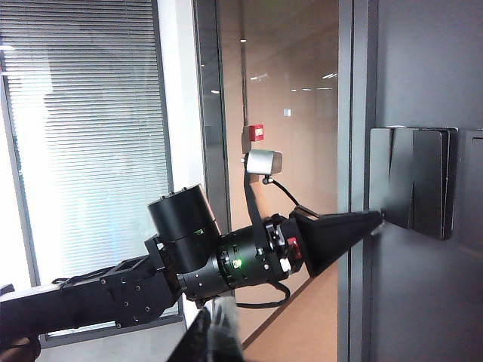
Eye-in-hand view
The gripper's remaining advance to be level with the switch plate at (411,182) is 0.19 meters.
Taken left-right from the claw, the switch plate at (411,182) is located 0.14 meters right.
